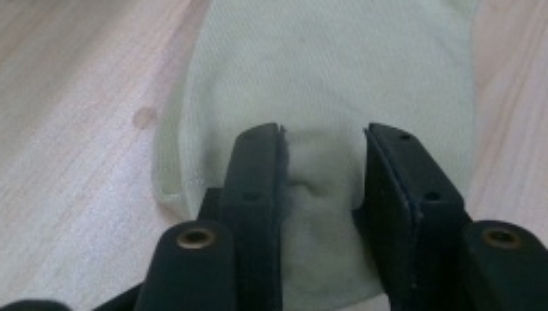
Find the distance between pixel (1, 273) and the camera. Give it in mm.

It's roughly 98 mm from the lens.

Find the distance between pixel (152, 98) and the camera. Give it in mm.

It's roughly 121 mm from the lens.

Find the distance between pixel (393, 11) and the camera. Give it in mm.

It's roughly 134 mm from the lens.

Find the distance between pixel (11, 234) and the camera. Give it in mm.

It's roughly 102 mm from the lens.

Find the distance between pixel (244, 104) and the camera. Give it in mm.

It's roughly 105 mm from the lens.

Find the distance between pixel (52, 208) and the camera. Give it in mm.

It's roughly 106 mm from the lens.

